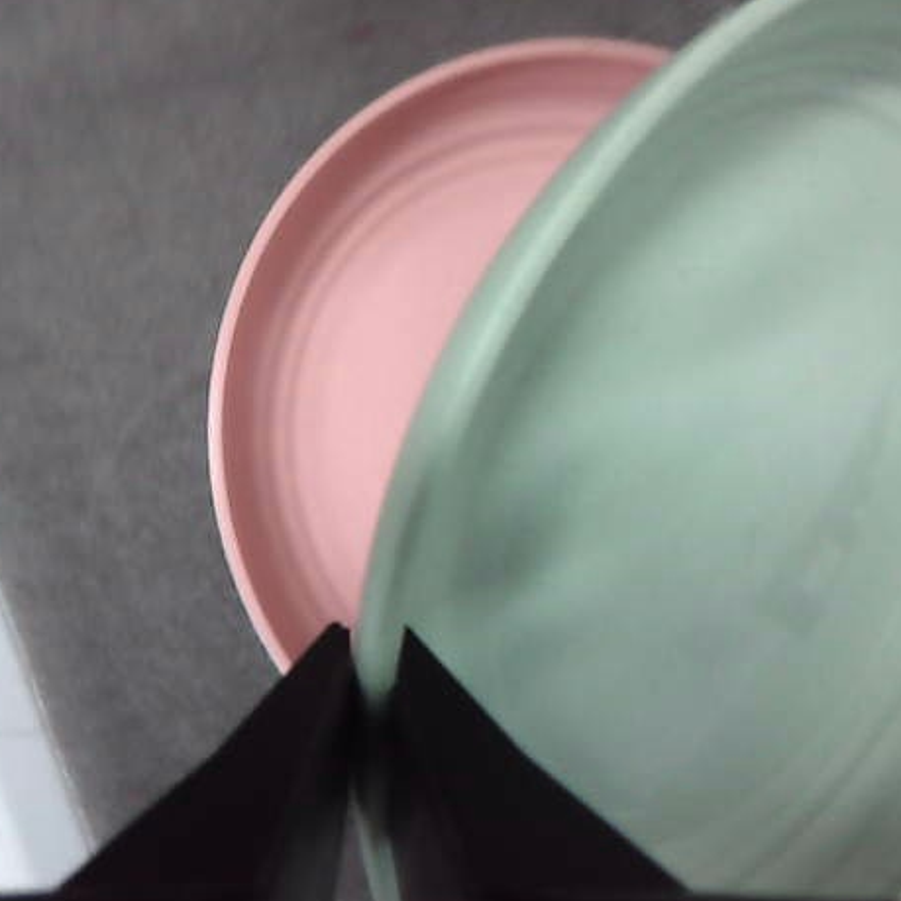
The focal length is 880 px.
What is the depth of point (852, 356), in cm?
16.6
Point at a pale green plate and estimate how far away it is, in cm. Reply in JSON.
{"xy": [676, 530], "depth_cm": 16.0}
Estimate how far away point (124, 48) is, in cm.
25.3
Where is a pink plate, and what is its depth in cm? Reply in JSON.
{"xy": [368, 258], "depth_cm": 25.0}
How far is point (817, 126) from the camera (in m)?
0.140
